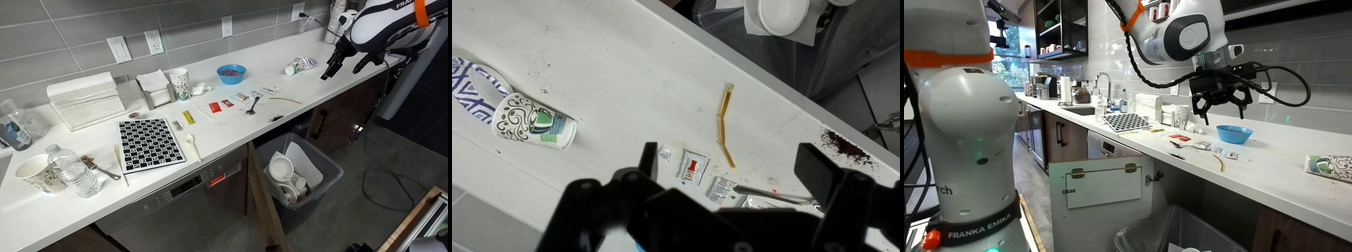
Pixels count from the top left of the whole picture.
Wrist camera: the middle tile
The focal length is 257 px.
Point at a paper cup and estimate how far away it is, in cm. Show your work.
Location: (534, 122)
Edges: (530, 143), (538, 103)
Apparent span = √((538 − 530)² + (143 − 103)²) = 41 px
True span ≈ 7.6 cm
Depth = focal length × true span / apparent span = 257 × 7.6 / 41 = 47.6 cm
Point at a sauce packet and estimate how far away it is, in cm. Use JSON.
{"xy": [693, 169], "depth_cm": 46.2}
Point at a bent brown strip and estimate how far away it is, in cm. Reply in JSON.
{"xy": [722, 129], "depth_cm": 38.6}
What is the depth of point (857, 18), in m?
0.579
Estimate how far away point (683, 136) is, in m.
0.422
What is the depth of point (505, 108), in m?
0.443
